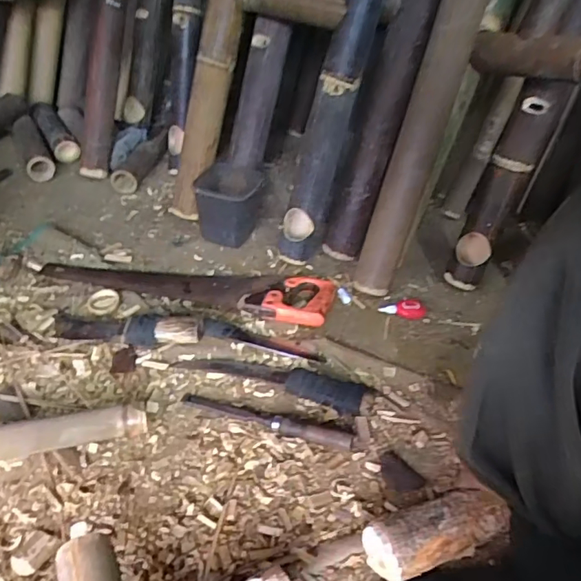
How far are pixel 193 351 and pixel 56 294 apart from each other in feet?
0.874

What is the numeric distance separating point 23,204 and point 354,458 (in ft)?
2.745

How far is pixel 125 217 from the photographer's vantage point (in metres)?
1.060

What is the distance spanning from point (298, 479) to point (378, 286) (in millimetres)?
388

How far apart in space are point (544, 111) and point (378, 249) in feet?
1.136

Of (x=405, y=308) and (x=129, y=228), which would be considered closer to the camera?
(x=405, y=308)

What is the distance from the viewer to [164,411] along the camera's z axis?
0.705 meters

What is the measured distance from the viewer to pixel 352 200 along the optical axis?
3.142 ft

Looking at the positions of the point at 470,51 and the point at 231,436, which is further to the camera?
the point at 470,51

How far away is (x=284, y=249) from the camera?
3.179 ft

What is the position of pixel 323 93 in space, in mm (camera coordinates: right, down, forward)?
(55, -331, 867)

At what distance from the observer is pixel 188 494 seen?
61.5 cm

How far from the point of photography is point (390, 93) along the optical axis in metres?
0.878

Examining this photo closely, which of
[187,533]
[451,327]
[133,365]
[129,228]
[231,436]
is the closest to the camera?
[187,533]

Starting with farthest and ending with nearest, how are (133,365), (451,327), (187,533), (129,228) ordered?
(129,228) > (451,327) > (133,365) > (187,533)

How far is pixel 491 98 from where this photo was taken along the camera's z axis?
1049 millimetres

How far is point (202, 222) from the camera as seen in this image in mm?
971

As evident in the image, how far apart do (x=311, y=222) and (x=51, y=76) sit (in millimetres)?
876

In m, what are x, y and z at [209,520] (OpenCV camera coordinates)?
(-0.092, 0.260, 0.585)

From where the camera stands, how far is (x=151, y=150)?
1.220m

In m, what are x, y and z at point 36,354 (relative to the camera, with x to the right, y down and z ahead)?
(-0.366, 0.093, 0.744)

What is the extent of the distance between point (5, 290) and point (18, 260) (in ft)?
0.244

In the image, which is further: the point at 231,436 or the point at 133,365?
the point at 133,365
